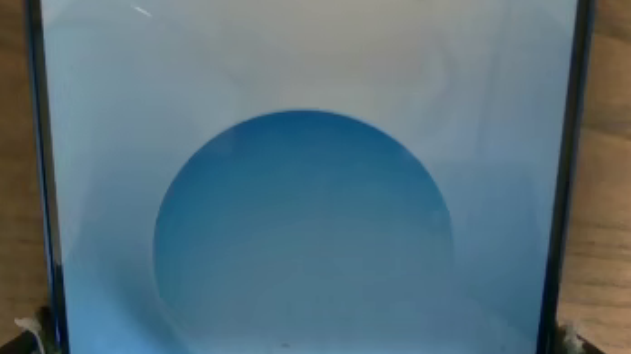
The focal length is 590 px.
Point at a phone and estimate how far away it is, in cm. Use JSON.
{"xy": [310, 49], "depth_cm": 8.5}
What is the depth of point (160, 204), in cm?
8.8
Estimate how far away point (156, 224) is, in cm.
8.9
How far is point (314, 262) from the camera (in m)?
0.092
